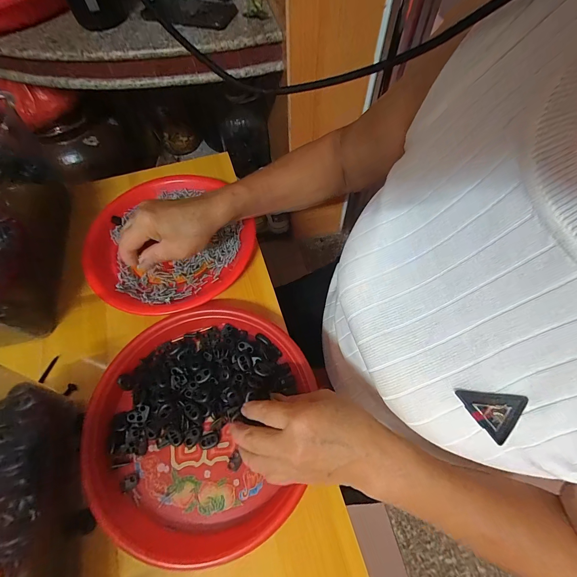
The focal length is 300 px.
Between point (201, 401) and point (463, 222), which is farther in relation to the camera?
point (201, 401)

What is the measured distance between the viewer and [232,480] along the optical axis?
0.990 ft

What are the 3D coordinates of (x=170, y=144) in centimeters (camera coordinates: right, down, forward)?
(-45.7, -55.5, 114.7)

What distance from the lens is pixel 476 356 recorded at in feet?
0.615

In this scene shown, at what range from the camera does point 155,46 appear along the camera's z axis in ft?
1.709

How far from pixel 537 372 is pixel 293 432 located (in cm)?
16.8

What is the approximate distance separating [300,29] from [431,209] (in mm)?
520

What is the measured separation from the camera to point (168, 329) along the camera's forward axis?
35.5cm

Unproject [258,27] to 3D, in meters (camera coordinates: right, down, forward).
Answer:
(-0.055, -0.478, 0.545)

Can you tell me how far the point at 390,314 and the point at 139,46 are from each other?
2.063 feet

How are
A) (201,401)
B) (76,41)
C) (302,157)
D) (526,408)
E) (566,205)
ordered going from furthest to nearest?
(76,41) → (302,157) → (201,401) → (526,408) → (566,205)

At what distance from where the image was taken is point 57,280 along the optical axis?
402 mm

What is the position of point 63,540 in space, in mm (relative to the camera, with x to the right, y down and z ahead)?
(-203, 228, 269)

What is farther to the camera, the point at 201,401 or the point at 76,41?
the point at 76,41

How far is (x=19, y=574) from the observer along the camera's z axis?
225mm

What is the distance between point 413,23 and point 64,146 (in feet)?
2.988

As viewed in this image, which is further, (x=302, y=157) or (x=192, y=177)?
(x=192, y=177)

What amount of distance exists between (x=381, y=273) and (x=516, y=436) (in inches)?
5.29

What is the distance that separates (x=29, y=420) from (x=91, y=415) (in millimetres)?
58

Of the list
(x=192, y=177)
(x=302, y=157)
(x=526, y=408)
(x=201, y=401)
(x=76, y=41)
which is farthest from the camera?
(x=76, y=41)

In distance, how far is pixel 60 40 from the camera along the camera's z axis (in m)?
0.523

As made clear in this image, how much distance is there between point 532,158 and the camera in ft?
0.481

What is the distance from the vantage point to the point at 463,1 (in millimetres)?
530
